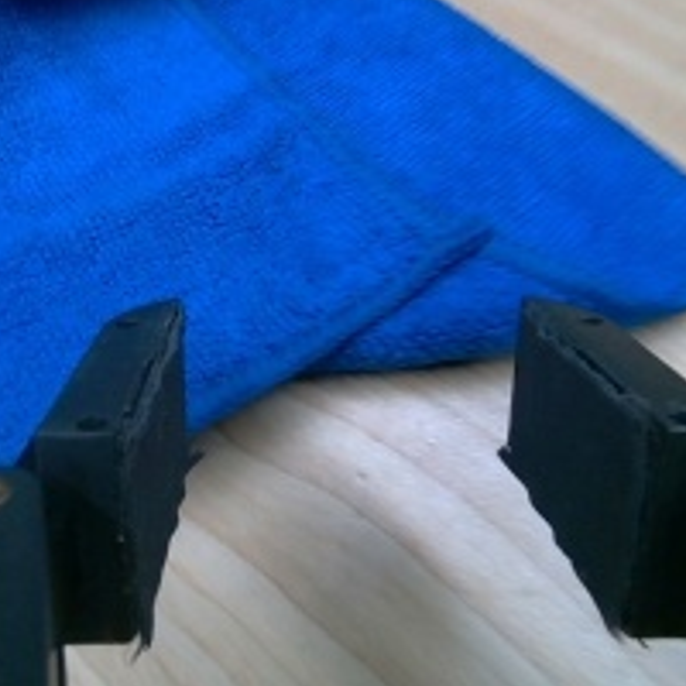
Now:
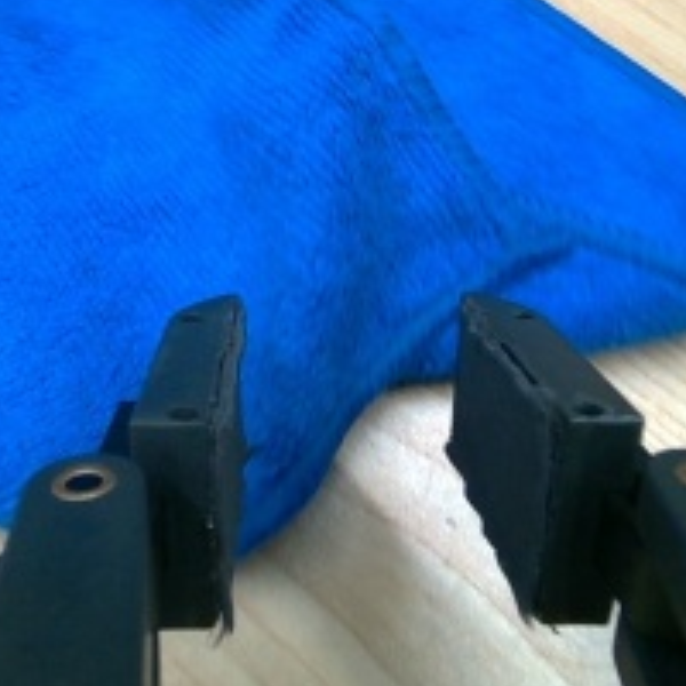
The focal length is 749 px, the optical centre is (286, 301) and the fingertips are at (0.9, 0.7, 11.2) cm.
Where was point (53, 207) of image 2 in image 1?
out of view
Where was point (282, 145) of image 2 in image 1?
[206, 165]
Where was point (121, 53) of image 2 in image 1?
[58, 69]
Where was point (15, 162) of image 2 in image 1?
out of view
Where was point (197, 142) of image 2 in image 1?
[118, 153]
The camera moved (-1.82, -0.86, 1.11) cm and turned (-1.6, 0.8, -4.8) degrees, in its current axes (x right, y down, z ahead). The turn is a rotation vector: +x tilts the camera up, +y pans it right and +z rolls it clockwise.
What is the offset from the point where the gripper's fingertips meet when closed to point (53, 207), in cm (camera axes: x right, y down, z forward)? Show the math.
Match in image 1: out of view, so can't triangulate
Depth by eye: about 14.3 cm
Right of the camera = (x - centre x) * depth / focal length = (53 - 286) * 14.3 / 749 = -4.4 cm
Down from the camera = (y - centre y) * depth / focal length = (207 - 301) * 14.3 / 749 = -1.8 cm
Offset = (right, down, depth) - fingertips = (-4.4, -1.8, 14.3) - (0.9, 0.7, 11.2) = (-5.3, -2.5, 3.1) cm
Between the fingers? no
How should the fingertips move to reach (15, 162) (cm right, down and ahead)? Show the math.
Match in image 1: out of view, so can't triangulate
Depth by eye: about 15.1 cm
Right of the camera = (x - centre x) * depth / focal length = (15 - 286) * 15.1 / 749 = -5.5 cm
Down from the camera = (y - centre y) * depth / focal length = (162 - 301) * 15.1 / 749 = -2.8 cm
Offset = (right, down, depth) - fingertips = (-5.5, -2.8, 15.1) - (0.9, 0.7, 11.2) = (-6.4, -3.5, 3.9) cm
Between the fingers? no
